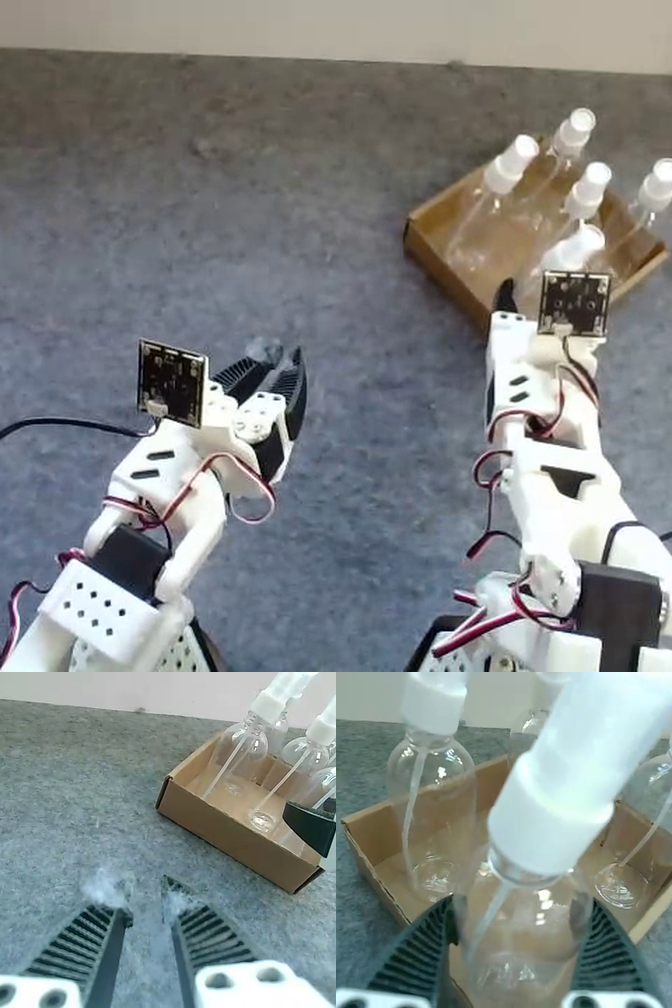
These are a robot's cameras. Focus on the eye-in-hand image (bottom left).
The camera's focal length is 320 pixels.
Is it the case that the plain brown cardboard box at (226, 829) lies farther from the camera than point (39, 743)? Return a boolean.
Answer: false
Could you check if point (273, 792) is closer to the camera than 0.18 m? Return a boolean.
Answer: false
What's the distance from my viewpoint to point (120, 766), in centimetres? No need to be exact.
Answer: Roughly 34 cm.
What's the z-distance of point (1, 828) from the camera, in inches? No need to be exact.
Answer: It's roughly 9 in from the lens.
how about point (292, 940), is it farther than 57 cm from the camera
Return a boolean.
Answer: false
